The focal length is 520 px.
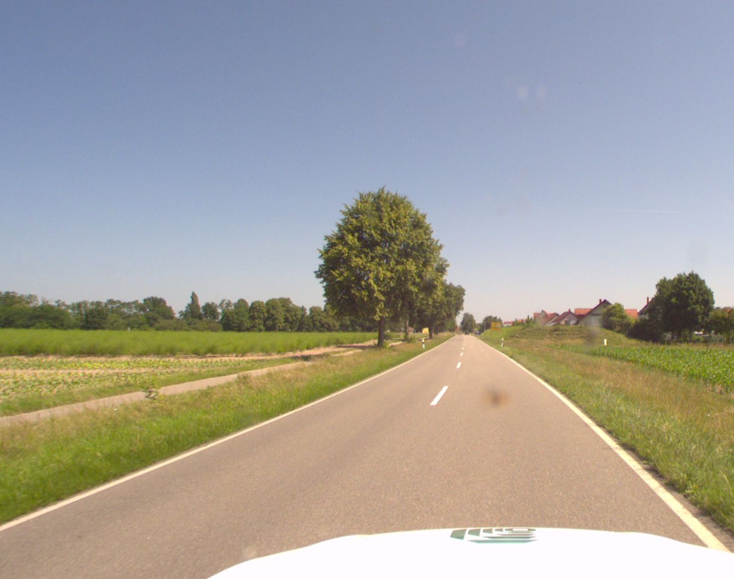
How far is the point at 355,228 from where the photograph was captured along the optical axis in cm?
3890

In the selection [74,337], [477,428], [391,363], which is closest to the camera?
[477,428]

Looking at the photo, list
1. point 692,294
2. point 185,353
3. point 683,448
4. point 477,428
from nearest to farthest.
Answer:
point 683,448
point 477,428
point 185,353
point 692,294

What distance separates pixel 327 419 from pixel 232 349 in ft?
127

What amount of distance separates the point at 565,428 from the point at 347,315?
30.6m

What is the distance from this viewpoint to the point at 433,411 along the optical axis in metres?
10.3

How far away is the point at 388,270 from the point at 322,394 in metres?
23.7

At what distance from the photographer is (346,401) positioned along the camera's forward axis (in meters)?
12.6

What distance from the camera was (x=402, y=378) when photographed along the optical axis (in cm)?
1831

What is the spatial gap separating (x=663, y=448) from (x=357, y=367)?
681 inches

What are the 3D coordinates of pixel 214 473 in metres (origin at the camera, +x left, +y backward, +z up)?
(1.68, -6.44, -2.10)

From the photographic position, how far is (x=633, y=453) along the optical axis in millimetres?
5694

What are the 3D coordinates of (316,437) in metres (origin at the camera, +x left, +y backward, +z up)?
(0.71, -8.23, -2.23)

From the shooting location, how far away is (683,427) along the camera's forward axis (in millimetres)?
6484

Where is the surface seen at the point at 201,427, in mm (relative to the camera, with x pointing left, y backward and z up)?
(2441, -8774, -2133)

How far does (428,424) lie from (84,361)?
42.7 m

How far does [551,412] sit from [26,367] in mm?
38776

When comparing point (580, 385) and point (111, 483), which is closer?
point (111, 483)

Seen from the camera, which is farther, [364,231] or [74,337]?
[74,337]

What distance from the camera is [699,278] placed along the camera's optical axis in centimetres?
6867

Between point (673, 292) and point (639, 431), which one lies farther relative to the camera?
point (673, 292)

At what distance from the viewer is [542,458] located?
5861mm

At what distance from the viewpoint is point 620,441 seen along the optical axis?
6323 millimetres
